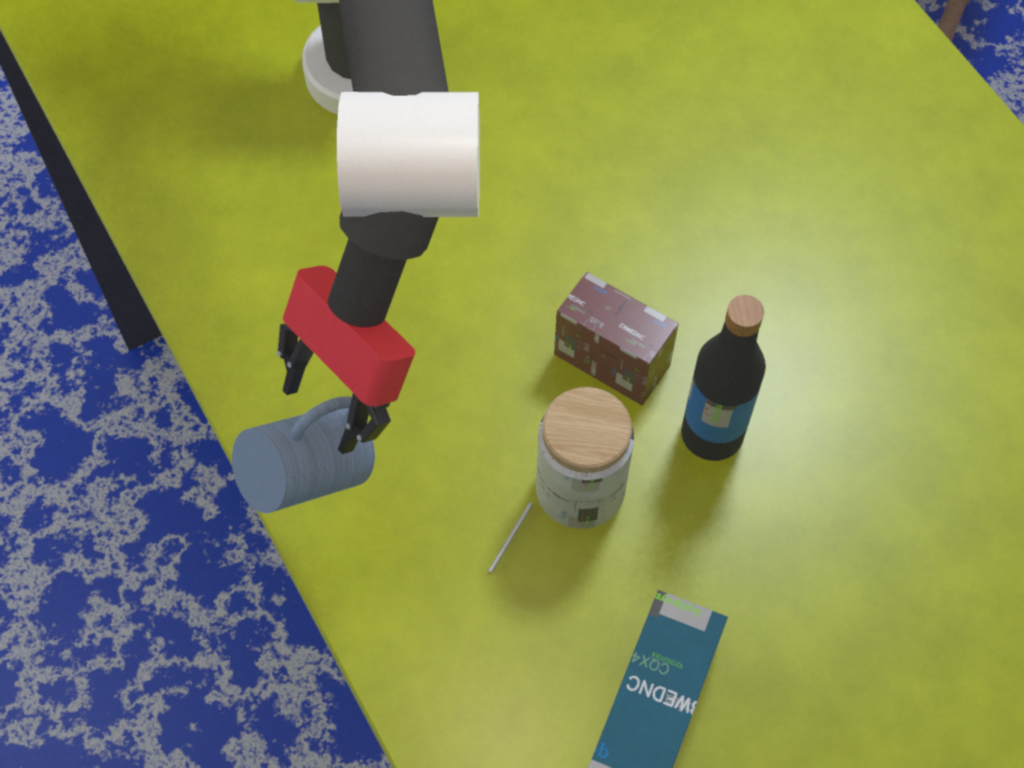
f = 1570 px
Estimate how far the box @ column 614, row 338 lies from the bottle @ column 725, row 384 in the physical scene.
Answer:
~0.4 ft.
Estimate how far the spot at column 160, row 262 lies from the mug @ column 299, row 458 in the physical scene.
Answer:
~1.3 ft.
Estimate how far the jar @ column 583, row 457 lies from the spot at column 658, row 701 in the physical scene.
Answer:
~0.7 ft.
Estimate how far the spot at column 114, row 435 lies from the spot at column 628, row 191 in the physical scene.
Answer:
~4.0 ft.
